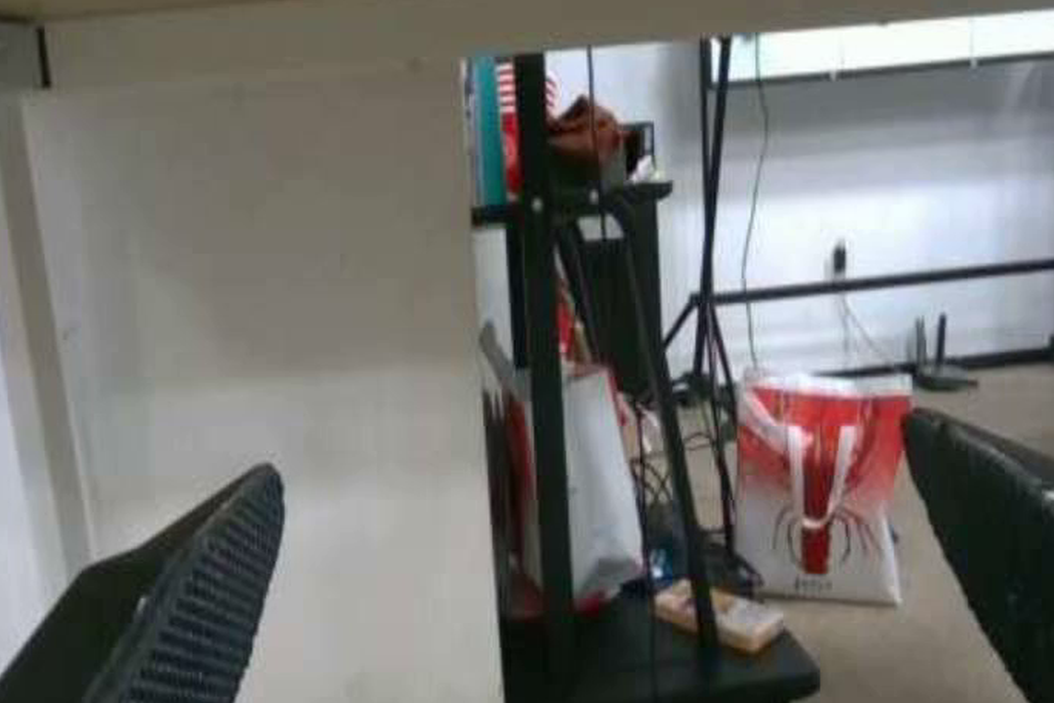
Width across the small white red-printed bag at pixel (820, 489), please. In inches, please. Approx. 10.4 in
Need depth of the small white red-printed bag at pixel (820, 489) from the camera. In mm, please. Approx. 1320 mm
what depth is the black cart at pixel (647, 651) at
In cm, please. Approx. 108.3 cm
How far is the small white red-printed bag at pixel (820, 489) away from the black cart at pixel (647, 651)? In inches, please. Approx. 17.5 in
